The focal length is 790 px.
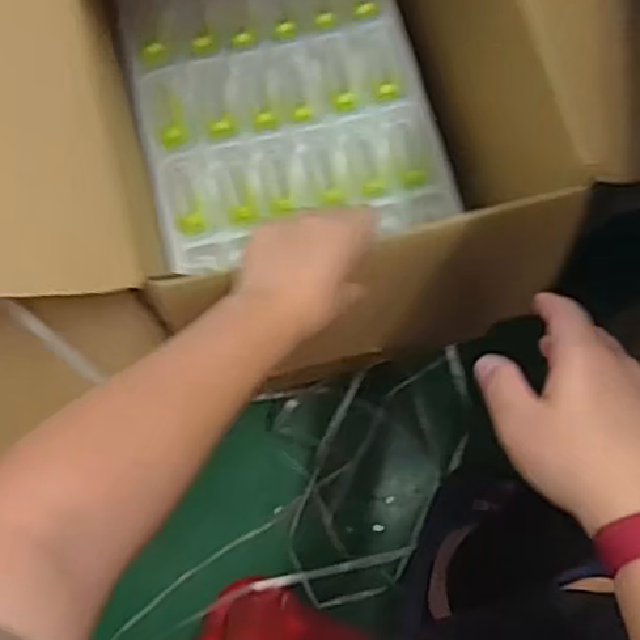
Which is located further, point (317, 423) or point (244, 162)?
point (317, 423)

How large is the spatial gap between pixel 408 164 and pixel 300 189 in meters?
0.127

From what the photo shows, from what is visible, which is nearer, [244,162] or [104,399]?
[104,399]

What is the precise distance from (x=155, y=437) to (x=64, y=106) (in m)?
0.361

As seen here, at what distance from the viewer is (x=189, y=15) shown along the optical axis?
99.7 cm

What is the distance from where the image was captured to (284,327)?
526mm

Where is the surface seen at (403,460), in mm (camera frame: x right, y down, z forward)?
(115, 193, 1060)

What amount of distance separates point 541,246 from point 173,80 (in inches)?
19.08

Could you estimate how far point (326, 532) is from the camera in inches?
40.56

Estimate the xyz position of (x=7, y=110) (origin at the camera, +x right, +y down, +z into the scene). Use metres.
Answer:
(-0.249, -0.164, 0.663)

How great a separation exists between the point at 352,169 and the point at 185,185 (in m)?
0.190

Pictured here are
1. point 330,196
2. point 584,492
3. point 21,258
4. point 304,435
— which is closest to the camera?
point 584,492

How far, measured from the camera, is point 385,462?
3.474 ft

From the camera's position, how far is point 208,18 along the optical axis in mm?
1005

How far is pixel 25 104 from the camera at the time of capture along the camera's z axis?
670mm

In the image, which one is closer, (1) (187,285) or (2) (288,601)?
(1) (187,285)

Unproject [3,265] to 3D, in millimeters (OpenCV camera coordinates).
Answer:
(-228, -37, 586)

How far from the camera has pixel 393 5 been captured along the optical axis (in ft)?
3.364

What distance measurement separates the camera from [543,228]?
680 millimetres

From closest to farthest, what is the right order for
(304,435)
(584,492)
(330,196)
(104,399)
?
(584,492) < (104,399) < (330,196) < (304,435)

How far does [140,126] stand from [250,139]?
0.408ft

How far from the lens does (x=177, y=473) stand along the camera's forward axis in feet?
1.458

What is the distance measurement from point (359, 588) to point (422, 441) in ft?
0.713
